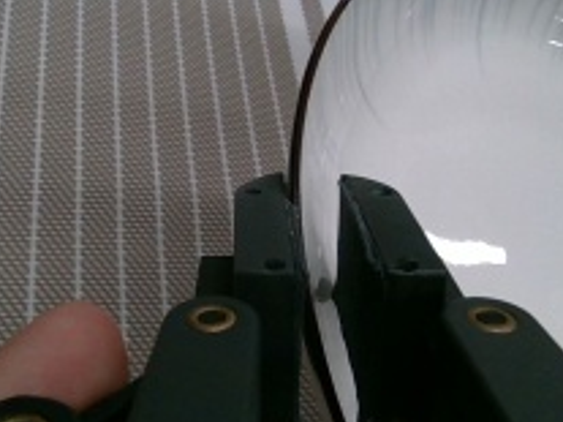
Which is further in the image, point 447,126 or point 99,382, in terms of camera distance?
point 447,126

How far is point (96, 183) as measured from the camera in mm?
190

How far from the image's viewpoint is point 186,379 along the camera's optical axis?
61mm

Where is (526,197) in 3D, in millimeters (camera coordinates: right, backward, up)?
(73, -178, 4)

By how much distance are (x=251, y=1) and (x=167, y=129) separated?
0.284ft

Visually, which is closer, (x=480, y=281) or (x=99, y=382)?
(x=99, y=382)

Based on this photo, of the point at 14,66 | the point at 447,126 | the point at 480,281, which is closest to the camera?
the point at 480,281

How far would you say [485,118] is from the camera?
185 millimetres

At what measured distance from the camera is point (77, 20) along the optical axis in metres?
0.218

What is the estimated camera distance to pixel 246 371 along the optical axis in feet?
0.203

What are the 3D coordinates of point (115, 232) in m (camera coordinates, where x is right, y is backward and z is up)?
(-0.053, -0.185, -0.007)

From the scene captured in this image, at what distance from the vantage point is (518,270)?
6.48 inches

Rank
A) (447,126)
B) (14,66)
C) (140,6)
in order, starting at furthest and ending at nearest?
1. (140,6)
2. (14,66)
3. (447,126)

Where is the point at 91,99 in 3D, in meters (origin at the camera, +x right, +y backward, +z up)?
(-0.067, -0.205, 0.039)

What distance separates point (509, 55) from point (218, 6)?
0.410 ft

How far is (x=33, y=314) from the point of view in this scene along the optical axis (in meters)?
0.163

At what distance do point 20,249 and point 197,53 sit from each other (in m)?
0.107

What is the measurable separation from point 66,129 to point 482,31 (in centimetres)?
13.9

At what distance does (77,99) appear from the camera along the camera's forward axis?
7.97 inches

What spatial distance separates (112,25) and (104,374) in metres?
0.179

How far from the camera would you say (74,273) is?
17.4 centimetres

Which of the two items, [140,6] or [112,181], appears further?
[140,6]

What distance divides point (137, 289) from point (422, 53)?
0.113m
